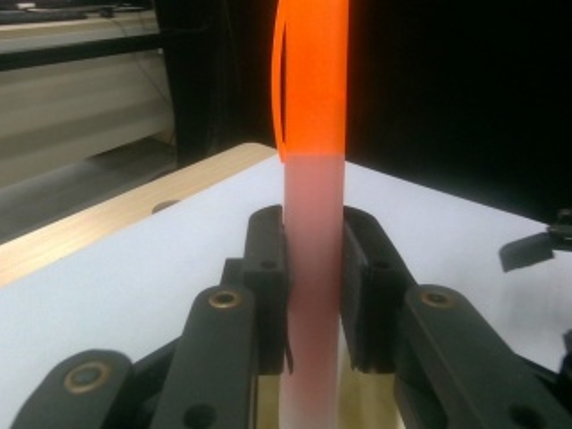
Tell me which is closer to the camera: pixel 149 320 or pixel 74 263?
pixel 149 320

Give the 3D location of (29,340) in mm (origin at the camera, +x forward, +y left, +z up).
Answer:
(296, 202, -99)

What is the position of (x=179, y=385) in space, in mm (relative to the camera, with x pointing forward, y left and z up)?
(50, 14, -22)

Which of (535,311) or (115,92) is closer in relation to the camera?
(535,311)

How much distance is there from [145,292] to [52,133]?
1.35 meters

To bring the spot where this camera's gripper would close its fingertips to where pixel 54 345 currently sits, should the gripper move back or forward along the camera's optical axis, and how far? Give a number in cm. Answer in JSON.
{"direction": "forward", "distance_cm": 18.0}

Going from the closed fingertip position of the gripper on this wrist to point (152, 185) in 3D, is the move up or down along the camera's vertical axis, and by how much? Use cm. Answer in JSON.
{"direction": "up", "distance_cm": 5.0}

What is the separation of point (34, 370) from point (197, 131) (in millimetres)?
1402

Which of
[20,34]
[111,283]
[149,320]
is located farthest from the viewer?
[20,34]

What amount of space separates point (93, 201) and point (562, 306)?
1.72 meters

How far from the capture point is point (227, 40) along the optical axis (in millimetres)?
1312

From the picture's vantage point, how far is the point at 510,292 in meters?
0.38

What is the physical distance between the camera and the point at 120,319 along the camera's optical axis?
0.32 metres

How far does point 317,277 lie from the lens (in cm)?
9.0

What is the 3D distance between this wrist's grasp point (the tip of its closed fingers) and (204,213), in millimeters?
363

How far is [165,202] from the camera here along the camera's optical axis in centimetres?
52.0

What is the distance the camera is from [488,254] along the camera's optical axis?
426mm

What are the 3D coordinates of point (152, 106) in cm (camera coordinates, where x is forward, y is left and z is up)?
(175.7, 61.2, 49.6)

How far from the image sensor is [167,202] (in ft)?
1.71

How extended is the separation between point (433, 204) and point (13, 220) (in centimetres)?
162.6

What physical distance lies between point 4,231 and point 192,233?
1.41 metres

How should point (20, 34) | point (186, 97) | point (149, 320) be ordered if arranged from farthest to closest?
point (186, 97) → point (20, 34) → point (149, 320)

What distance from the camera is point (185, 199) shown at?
1.601ft

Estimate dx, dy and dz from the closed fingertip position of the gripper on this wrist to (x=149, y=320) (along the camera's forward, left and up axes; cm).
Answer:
(20.7, 12.0, -8.2)

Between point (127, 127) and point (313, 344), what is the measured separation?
5.842ft

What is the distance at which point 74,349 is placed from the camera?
0.960 ft
